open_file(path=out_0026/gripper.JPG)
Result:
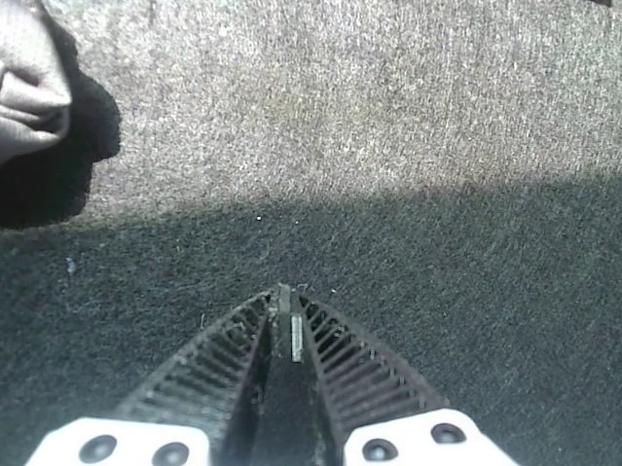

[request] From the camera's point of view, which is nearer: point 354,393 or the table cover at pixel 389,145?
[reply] point 354,393
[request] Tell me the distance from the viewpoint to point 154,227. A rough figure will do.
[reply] 14 centimetres
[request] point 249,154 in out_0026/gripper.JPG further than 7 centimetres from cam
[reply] yes
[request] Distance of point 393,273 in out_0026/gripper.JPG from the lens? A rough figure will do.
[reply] 15 centimetres
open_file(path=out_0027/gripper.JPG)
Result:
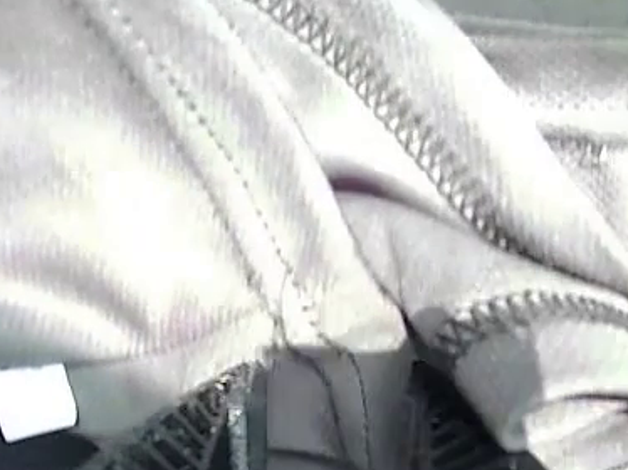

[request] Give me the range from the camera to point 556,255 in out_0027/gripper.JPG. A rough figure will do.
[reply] 13 centimetres
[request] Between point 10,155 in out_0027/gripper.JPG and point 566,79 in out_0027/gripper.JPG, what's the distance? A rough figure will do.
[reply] 10 centimetres
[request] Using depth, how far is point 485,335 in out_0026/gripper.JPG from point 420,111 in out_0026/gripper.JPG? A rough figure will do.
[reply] 8 centimetres
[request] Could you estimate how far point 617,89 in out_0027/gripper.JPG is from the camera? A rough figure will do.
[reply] 13 centimetres
